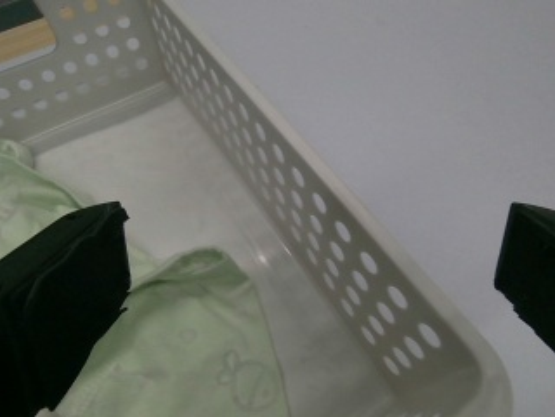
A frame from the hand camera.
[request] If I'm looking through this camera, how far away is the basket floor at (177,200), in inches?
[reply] 9 inches
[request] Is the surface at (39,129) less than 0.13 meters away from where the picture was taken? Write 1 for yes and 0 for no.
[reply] 0
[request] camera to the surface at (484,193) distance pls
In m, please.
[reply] 0.22 meters
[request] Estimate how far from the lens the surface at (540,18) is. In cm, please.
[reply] 31 centimeters
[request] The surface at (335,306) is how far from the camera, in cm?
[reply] 19 centimeters
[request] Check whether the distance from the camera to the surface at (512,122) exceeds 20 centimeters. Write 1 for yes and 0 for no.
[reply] 1
